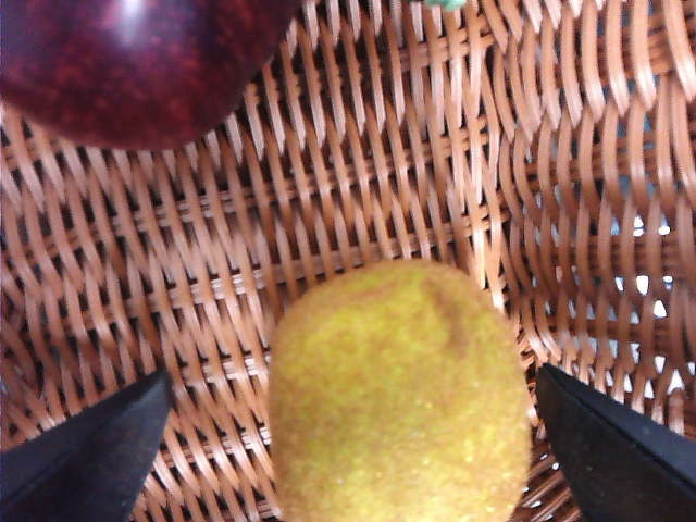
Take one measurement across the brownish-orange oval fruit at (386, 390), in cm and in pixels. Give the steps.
Real span ≈ 5.5 cm
Edges: (269, 390), (526, 390)
Apparent span = 526 − 269 = 257 px
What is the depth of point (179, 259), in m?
0.13
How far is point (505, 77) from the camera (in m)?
0.13
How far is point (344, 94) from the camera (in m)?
0.13
